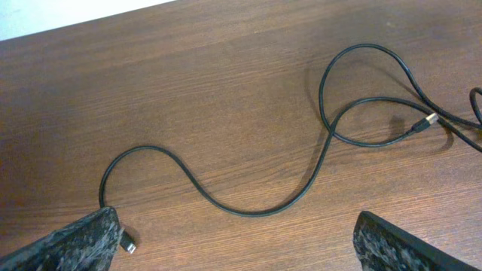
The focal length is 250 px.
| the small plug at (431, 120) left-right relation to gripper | Right. |
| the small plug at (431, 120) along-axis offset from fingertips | 0.240 m. |
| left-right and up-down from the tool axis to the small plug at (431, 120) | 0.262 m right, 0.055 m down. |
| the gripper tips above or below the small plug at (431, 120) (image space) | Below. |
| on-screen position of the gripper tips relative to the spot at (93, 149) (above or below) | Below. |
